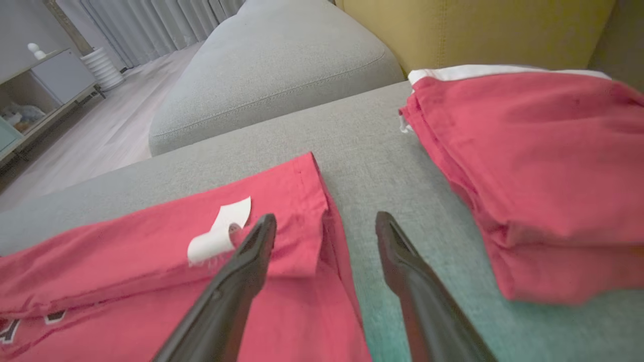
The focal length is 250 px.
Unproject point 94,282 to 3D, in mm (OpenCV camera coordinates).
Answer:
(-154, 55, 161)

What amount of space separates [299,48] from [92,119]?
2346 mm

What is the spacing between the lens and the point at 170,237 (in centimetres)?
17.2

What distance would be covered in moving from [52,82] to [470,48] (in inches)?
115.81

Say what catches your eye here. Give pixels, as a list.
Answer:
- low cabinet (45, 85)

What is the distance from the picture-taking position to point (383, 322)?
0.395 feet

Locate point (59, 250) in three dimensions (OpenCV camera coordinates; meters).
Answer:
(-0.205, 0.039, 0.183)

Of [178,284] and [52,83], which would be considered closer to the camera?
[178,284]

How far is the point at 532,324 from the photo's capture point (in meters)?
0.107

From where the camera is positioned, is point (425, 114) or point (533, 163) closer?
point (533, 163)

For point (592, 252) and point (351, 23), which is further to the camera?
point (351, 23)

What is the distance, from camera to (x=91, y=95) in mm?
2500

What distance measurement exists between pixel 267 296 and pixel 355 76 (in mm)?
434

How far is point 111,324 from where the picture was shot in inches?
5.87

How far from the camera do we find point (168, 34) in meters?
2.894

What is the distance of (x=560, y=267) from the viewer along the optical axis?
102mm

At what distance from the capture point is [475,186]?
12.1 cm

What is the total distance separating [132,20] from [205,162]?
3.842m
